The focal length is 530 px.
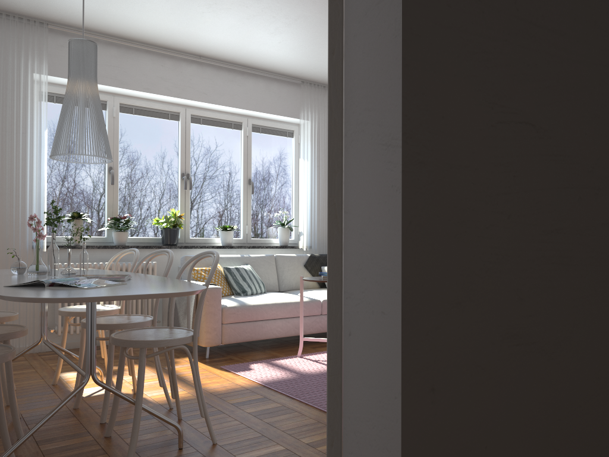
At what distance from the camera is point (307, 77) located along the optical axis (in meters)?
6.18

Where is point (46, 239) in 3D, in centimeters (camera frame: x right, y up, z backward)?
(-238, -2, -487)

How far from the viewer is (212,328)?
4360 millimetres

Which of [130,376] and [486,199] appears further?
[130,376]

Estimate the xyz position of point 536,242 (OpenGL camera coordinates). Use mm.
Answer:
(327, -7, -743)

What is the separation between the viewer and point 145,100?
5.43 m

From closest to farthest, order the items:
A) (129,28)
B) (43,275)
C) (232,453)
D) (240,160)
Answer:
(232,453) → (43,275) → (129,28) → (240,160)

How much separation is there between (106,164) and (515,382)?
201 inches

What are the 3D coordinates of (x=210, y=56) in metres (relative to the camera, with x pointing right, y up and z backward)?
(-0.98, 1.89, -5.50)

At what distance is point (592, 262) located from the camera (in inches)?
32.9

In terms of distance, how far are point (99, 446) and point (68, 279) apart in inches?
32.5

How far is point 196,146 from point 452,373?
546 cm

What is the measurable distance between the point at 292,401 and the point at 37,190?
2.97 m

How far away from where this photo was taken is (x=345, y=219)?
0.66 m

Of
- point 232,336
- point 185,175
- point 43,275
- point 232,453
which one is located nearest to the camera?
point 232,453

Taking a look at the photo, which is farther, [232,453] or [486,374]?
[232,453]

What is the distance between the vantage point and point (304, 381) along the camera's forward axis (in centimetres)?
363

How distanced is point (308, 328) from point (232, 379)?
53.2 inches

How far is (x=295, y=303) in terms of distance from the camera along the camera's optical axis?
4.85 meters

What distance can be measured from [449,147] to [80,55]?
2.45 metres

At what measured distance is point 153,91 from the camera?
5.25 metres

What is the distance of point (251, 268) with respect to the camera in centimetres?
530
